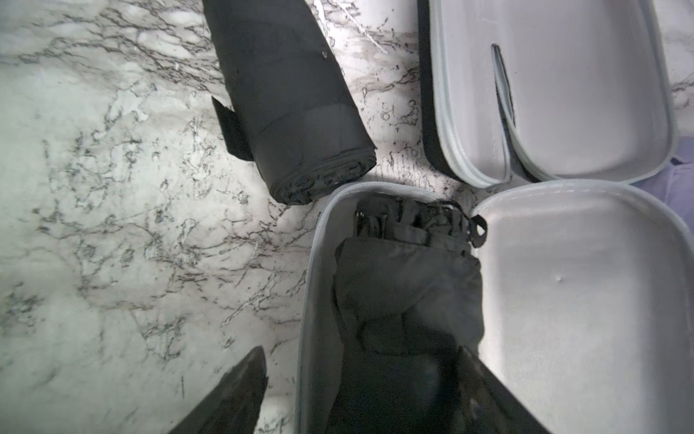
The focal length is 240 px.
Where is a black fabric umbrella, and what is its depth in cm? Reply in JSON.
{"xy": [292, 127], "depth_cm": 11.6}
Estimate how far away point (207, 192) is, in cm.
13.9
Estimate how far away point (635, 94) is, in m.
0.159
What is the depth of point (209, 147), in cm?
14.3
